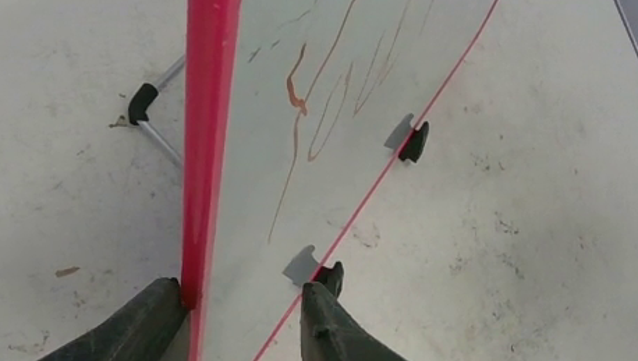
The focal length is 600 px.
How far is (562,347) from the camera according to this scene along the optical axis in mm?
519

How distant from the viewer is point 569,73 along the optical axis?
652 millimetres

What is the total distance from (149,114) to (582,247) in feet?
1.389

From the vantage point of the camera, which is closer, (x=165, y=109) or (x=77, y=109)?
(x=77, y=109)

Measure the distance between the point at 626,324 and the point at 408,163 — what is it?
11.29 inches

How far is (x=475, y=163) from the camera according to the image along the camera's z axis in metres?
0.521

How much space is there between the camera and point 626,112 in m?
0.700

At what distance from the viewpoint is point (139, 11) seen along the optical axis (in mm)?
372

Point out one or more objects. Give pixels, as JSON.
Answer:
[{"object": "wire stand leg", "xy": [141, 103]}]

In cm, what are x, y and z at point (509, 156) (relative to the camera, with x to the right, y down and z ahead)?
(16.6, -2.0, 55.2)

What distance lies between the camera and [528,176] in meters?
0.560

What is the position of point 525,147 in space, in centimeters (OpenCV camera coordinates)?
(18.6, -2.9, 56.9)

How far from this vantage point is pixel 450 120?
51.8cm

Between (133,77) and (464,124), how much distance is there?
0.290 m

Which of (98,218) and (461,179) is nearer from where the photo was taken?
(98,218)

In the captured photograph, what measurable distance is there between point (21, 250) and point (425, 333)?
0.277 metres

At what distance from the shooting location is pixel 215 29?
62mm

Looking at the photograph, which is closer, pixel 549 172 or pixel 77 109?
pixel 77 109
